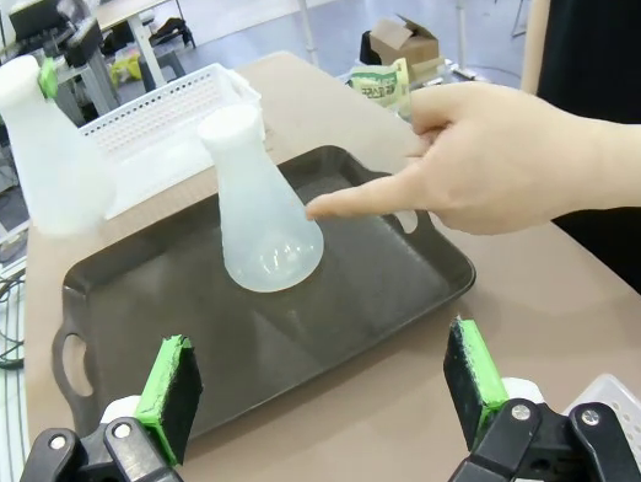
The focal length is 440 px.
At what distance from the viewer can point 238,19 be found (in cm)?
408.1

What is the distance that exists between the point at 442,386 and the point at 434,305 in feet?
0.229

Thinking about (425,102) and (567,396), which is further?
(567,396)

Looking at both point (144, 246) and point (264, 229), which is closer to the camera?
point (264, 229)

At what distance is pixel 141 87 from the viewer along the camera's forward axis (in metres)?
3.325

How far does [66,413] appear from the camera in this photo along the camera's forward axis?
38.0 cm

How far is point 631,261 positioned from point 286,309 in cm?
38.1

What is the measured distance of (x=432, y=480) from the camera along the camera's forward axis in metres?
0.292

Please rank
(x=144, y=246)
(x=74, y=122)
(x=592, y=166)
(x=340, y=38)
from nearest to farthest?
(x=592, y=166) → (x=144, y=246) → (x=74, y=122) → (x=340, y=38)

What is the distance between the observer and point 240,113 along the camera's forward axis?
35.0cm

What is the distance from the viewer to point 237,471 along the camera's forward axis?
32.2cm

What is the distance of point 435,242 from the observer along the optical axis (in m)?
0.430

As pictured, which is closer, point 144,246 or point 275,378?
point 275,378

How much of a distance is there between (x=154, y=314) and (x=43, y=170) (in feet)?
0.622

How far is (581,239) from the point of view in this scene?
0.466 metres

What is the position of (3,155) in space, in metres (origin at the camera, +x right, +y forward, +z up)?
(-2.198, 2.509, 0.587)

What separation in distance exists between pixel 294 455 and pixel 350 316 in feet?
0.454

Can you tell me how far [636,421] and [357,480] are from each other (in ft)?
0.673

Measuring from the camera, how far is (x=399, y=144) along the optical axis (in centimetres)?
59.0

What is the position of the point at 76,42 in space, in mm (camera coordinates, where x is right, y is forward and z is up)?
(-223, 339, 182)

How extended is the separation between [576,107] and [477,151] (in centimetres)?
27.5

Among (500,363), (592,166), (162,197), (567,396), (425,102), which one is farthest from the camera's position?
(162,197)

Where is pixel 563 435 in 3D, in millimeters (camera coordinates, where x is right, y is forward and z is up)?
(55, 85, -44)
